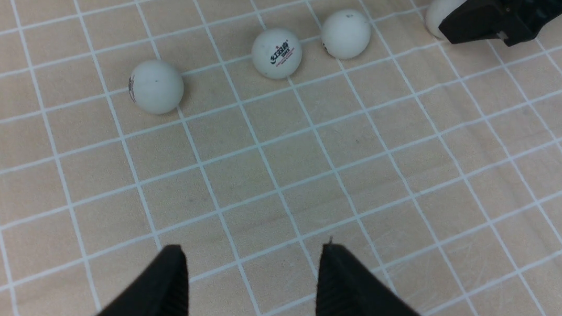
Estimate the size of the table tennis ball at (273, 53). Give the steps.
Real span ≈ 3.9 cm
Endpoints: (251, 56), (302, 50)
Span in pixels = √((302 − 251)² + (56 − 50)²) = 51 px
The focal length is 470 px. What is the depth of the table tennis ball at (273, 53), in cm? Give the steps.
Distance from the camera = focal length × real span ÷ span in pixels = 470 × 3.9 ÷ 51 = 35.9 cm
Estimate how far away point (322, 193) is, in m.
0.357
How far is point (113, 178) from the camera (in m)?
0.344
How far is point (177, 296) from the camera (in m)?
0.100
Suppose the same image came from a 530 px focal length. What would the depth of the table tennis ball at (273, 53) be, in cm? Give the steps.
Distance from the camera = focal length × real span ÷ span in pixels = 530 × 3.9 ÷ 51 = 40.5 cm
